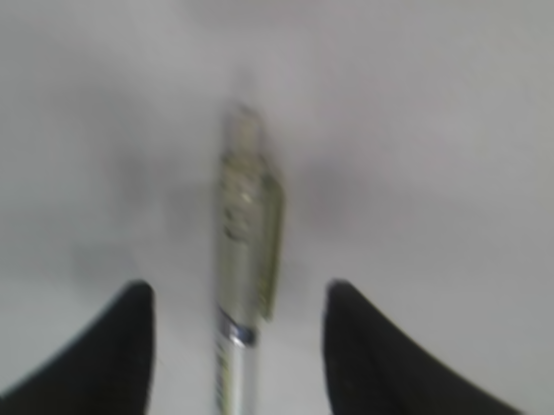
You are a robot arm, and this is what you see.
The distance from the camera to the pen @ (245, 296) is 0.128m.
